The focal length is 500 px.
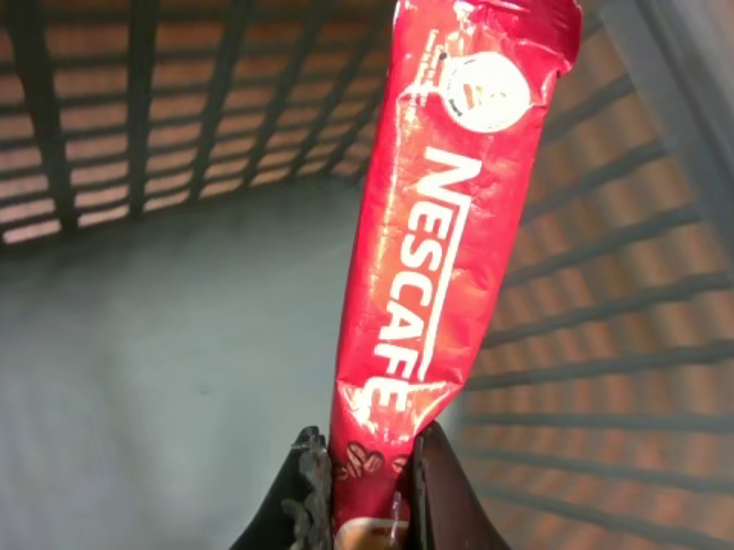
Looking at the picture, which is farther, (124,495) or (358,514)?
(124,495)

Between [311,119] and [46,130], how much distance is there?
5.39 inches

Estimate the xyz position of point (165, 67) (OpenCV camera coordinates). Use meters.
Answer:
(-0.082, -0.085, 0.205)

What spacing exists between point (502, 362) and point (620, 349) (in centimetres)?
8.9

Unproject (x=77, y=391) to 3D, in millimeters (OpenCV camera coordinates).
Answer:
(-163, 66, 284)

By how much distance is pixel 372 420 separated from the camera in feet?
0.244

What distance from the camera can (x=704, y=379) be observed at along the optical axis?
239mm

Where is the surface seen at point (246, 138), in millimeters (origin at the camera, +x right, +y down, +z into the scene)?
(-68, -78, 284)

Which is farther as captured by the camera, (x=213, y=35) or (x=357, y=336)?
(x=213, y=35)

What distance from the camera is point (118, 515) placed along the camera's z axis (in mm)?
274

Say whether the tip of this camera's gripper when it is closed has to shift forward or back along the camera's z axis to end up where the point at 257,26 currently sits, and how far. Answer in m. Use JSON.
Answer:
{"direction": "forward", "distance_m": 0.110}

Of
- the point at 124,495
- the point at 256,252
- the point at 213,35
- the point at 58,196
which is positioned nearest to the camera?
the point at 213,35

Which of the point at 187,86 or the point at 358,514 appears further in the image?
the point at 187,86

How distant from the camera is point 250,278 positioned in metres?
0.345

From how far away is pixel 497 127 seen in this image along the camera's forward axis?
0.068 m

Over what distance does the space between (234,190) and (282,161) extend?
3.8 centimetres

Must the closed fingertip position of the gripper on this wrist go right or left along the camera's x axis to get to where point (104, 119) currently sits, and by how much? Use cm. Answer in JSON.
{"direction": "left", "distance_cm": 11.6}

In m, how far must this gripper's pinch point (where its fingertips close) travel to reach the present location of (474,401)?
0.295

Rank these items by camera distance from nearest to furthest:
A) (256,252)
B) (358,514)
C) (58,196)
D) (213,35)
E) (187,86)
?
(358,514) → (213,35) → (187,86) → (58,196) → (256,252)

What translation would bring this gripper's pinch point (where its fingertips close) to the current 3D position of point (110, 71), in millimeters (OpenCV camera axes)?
(-101, -113, 98)

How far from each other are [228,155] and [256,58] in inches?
3.12

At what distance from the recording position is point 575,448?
291mm

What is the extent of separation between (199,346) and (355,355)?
10.54 inches

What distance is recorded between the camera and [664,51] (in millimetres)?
222

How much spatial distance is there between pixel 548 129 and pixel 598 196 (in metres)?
0.047

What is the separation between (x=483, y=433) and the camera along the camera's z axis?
0.352m

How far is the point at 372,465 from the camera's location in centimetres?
7.3
